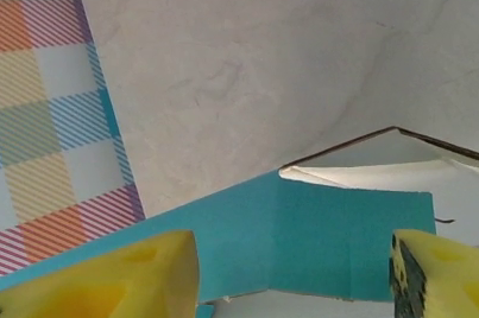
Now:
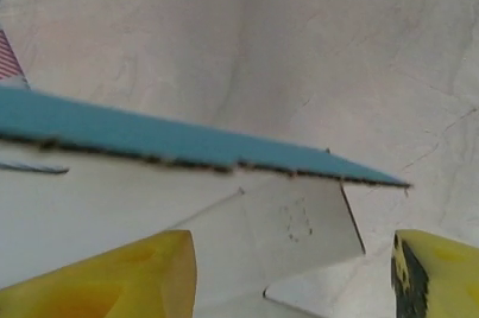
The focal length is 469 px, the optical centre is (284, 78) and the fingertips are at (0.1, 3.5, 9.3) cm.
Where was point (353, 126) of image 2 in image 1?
[460, 179]
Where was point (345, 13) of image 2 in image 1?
out of view
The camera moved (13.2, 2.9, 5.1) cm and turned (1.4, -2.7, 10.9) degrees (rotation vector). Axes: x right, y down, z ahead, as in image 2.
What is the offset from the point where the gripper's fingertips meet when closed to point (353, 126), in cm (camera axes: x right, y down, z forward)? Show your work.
Same point in image 1: (460, 179)
Lens distortion: small
With the camera's turn undone = (460, 179) rotated by (-1.4, 2.7, -10.9) degrees = (504, 155)
Shift in x = 504 - 353 = 151 px
Pixels from centre = 504 - 284 = 220 px
Depth = (focal length * move right - pixels from centre * move ahead) / shift = (469 * 13.2 - 220 * 5.1) / 151 = (6190.8 - 1122) / 151 = 5068.8 / 151 = 33.6 cm
Right of the camera = (x - centre x) * depth / focal length = (353 - 284) * 33.6 / 469 = 4.9 cm
Down from the camera = (y - centre y) * depth / focal length = (126 - 78) * 33.6 / 469 = 3.4 cm
Offset = (right, down, depth) - fingertips = (4.9, 3.4, 33.6) - (0.1, 3.5, 9.3) = (4.8, -0.1, 24.3) cm
Would closing now pinch that exact spot? no
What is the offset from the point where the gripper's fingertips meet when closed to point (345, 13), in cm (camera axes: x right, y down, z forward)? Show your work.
Same point in image 1: out of view, so can't triangulate
Depth ≈ 31.1 cm
Right of the camera = (x - centre x) * depth / focal length = (345 - 284) * 31.1 / 469 = 4.0 cm
Down from the camera = (y - centre y) * depth / focal length = (13 - 78) * 31.1 / 469 = -4.3 cm
Offset = (right, down, depth) - fingertips = (4.0, -4.3, 31.1) - (0.1, 3.5, 9.3) = (3.9, -7.8, 21.8) cm
Would closing now pinch that exact spot? no
